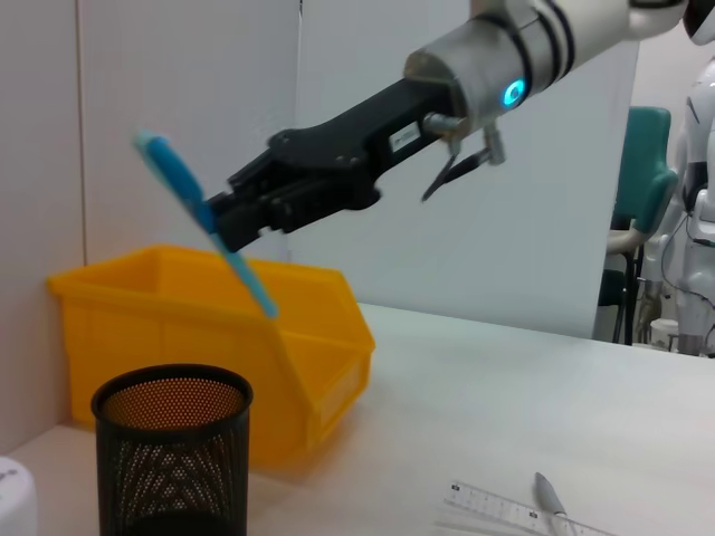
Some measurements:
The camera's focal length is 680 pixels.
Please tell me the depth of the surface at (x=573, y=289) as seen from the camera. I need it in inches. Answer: About 32.8 inches.
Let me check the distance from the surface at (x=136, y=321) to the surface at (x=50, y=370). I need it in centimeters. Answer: About 9.2 centimeters.
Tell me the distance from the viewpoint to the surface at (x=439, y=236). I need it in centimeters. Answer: About 86.9 centimeters.
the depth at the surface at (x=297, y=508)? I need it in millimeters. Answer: About 450 millimeters.
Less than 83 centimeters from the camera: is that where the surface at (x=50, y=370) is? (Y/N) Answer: Y.
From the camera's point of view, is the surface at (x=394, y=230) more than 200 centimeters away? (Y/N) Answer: N.
